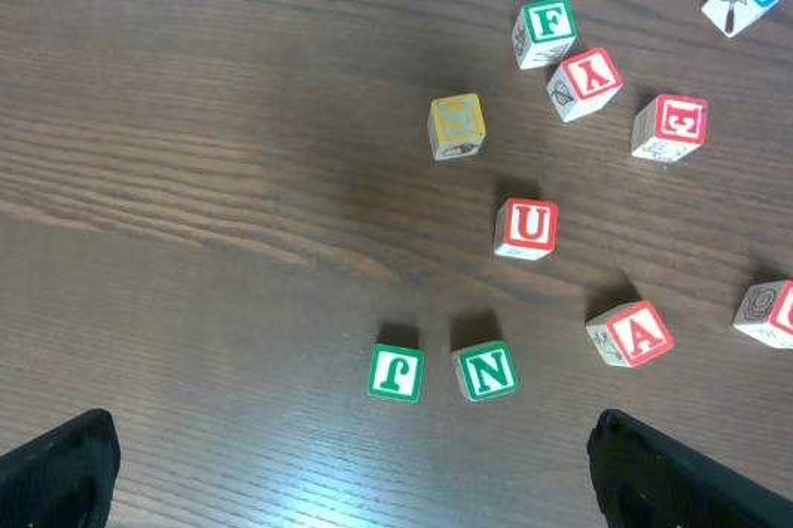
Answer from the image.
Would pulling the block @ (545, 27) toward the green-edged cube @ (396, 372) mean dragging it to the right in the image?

No.

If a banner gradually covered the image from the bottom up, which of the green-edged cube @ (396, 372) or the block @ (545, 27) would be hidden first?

The green-edged cube.

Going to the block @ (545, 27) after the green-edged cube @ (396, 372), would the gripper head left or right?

Right.

